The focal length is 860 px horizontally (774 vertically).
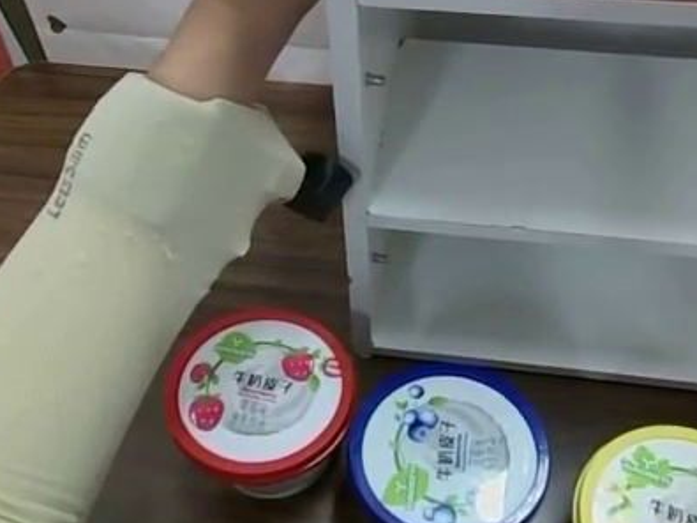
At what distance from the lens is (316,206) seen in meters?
0.370

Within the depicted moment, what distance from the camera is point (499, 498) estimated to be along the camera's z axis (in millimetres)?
419

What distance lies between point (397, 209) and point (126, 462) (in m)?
0.238

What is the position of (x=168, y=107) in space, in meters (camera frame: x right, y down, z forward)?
(-0.064, -0.060, 0.299)

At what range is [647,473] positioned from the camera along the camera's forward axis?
1.381ft

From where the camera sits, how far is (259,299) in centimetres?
57.7

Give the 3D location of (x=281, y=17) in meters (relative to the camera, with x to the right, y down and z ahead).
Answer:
(-0.025, -0.099, 0.305)

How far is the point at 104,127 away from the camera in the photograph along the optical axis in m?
0.309

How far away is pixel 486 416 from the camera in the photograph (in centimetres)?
43.9

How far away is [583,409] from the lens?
53.6 centimetres

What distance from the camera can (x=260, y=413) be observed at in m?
0.446

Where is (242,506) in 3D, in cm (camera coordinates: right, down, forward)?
(-5.8, 14.5, 50.0)

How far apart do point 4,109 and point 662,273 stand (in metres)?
0.525

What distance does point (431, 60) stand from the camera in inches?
18.38
